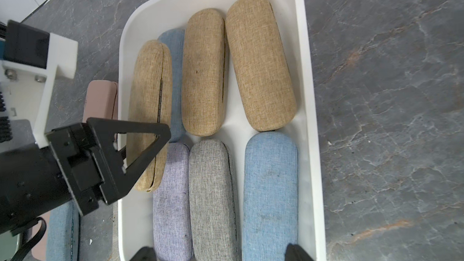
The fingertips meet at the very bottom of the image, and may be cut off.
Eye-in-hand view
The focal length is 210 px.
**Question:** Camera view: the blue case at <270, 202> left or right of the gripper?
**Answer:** right

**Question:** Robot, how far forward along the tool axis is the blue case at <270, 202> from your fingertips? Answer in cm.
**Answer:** 11.0 cm

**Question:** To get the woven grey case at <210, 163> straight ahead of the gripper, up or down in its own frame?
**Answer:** down

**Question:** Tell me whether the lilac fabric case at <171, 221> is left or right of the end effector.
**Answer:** left

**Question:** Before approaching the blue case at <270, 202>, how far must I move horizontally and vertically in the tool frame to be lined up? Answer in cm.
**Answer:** right: 5.3 cm, down: 7.1 cm

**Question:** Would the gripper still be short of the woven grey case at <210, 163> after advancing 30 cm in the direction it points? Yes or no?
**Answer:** no

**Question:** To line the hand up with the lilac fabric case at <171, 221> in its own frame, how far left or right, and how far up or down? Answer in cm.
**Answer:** left: 6.6 cm, down: 12.7 cm

